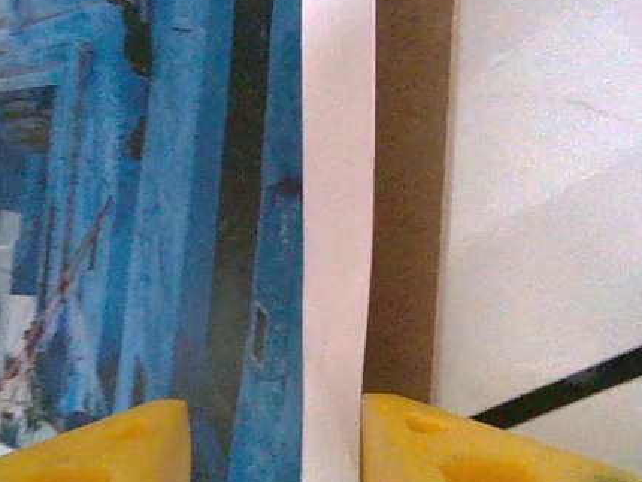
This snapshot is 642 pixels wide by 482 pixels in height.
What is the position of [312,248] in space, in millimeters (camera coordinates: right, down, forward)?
(-2, 1, 101)

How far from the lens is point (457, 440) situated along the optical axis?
7.6cm

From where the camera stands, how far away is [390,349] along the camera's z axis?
0.348 ft

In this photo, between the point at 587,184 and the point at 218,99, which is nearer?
the point at 587,184

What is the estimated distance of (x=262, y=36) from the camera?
11.0cm

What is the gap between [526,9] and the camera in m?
0.099

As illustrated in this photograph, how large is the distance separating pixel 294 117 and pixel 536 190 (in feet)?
0.139

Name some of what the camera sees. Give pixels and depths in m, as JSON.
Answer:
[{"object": "board", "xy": [411, 146], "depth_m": 0.106}]

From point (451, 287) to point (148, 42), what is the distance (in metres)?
0.082

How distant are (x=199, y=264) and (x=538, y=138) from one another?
0.065 metres

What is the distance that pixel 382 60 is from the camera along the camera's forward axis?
108 mm

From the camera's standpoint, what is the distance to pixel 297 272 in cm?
10.6

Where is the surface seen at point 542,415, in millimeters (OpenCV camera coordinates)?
(34, 27, 96)

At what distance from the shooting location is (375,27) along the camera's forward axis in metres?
0.107

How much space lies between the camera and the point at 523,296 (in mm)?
97

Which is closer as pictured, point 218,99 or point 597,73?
point 597,73
